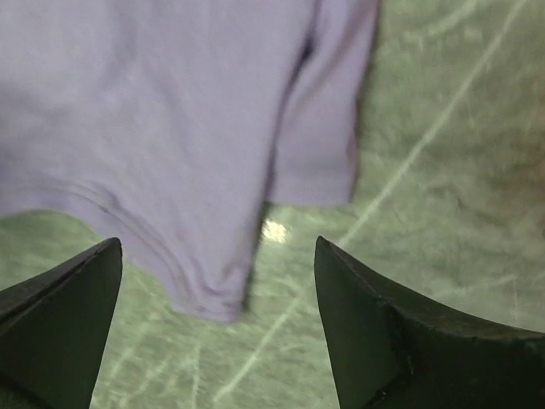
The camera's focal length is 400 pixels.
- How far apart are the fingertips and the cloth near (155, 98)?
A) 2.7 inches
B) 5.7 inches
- B
